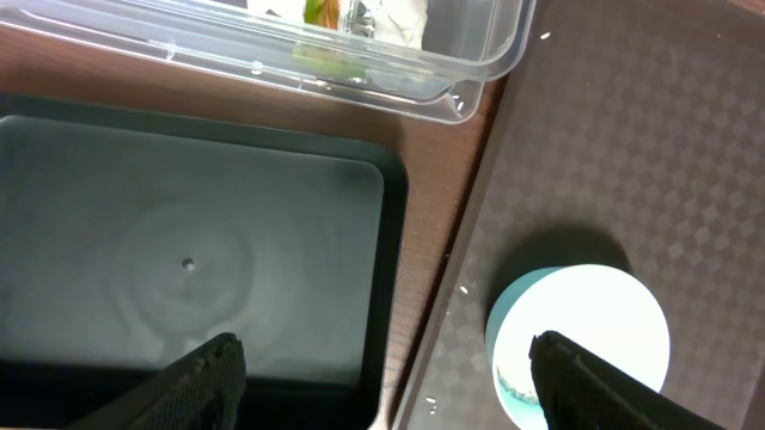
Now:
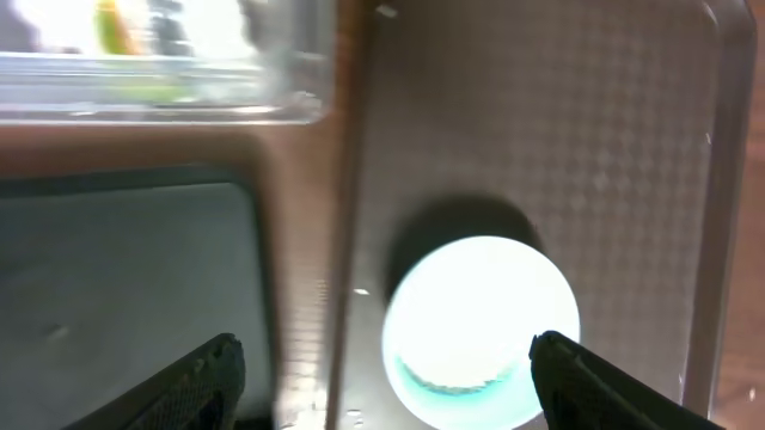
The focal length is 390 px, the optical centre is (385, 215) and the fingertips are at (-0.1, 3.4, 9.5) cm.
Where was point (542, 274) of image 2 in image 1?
[642, 305]
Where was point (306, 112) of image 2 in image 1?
[452, 113]
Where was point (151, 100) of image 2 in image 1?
[321, 72]
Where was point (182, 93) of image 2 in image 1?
[352, 72]
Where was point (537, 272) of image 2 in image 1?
[638, 303]
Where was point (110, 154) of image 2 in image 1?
[273, 114]
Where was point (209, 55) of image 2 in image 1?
[386, 42]
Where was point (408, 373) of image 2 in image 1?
[498, 375]
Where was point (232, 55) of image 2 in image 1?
[405, 47]
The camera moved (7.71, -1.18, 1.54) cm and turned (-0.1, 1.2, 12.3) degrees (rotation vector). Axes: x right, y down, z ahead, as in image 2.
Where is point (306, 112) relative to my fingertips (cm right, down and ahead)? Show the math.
Same point in image 1: (452, 113)
Lens distortion: small
Without the rotation = (452, 113) rotated by (0.1, -1.2, -12.3) degrees = (420, 102)
Parallax in x = 420 − 306 = 114 px
Pixels from centre = 420 − 385 = 35 px
Depth = (focal length × move right − pixels from centre × move ahead) ÷ parallax = (390 × 7.71 − 35 × 1.54) ÷ 114 = (3006.9 − 53.9) ÷ 114 = 2953 ÷ 114 = 25.9 cm
Right of the camera = (x − centre x) × depth ÷ focal length = (306 − 385) × 25.9 ÷ 390 = -5.2 cm
Down from the camera = (y − centre y) × depth ÷ focal length = (112 − 215) × 25.9 ÷ 390 = -6.8 cm
From the fingertips = (right, down, depth) − fingertips = (-5.2, -6.8, 25.9) − (-0.1, 3.4, 9.5) = (-5.1, -10.2, 16.4) cm
Would closing now pinch that exact spot? no
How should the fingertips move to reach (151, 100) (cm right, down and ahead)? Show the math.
Same point in image 1: (321, 72)
Lens distortion: small
Without the rotation = (321, 72) rotated by (0.1, -1.2, -12.3) degrees = (283, 88)
Parallax in x = 283 − 151 = 132 px
Pixels from centre = 283 − 385 = -102 px
Depth = (focal length × move right − pixels from centre × move ahead) ÷ parallax = (390 × 7.71 − (-102) × 1.54) ÷ 132 = (3006.9 − (-157.08)) ÷ 132 = 3163.98 ÷ 132 = 24.0 cm
Right of the camera ≈ -14.6 cm
Down from the camera ≈ -7.2 cm
From the fingertips = (right, down, depth) − fingertips = (-14.6, -7.2, 24.0) − (-0.1, 3.4, 9.5) = (-14.5, -10.6, 14.5) cm
Would closing now pinch that exact spot? no
